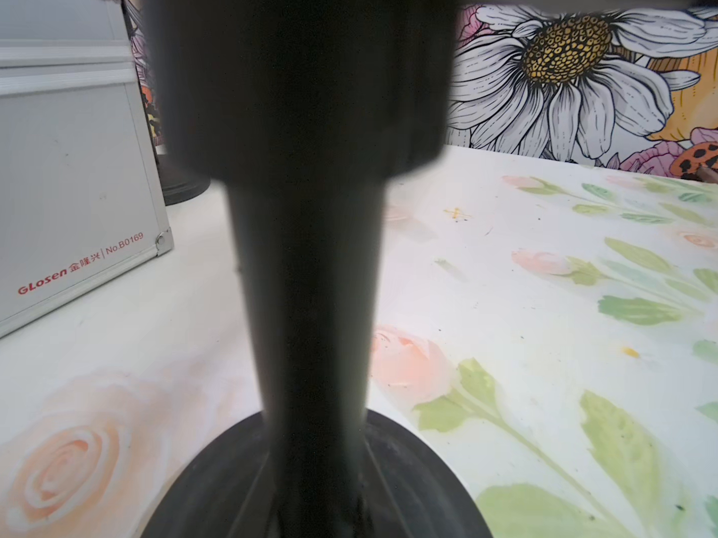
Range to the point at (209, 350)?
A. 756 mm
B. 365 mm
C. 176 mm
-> C
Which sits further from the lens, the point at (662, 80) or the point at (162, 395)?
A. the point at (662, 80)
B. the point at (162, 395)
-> A
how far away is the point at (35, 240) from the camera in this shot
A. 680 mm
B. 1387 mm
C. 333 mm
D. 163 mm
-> D
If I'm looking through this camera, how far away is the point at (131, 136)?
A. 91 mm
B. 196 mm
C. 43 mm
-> B
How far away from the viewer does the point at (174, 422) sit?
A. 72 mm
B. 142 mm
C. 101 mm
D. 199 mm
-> B
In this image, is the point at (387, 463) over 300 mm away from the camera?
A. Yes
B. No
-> B
